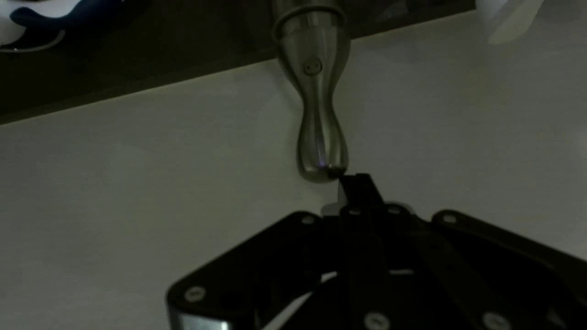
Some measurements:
| the point at (142,192) range from camera | 35.0 centimetres. |
| the handle at (319,133) depth estimate | 17.6 centimetres. |
| the point at (47,120)–the handle at (319,133) distance | 36.6 centimetres. |
| depth reading for the point at (130,79) | 36.0 centimetres. |
| the point at (47,120) range from camera | 38.6 centimetres. |
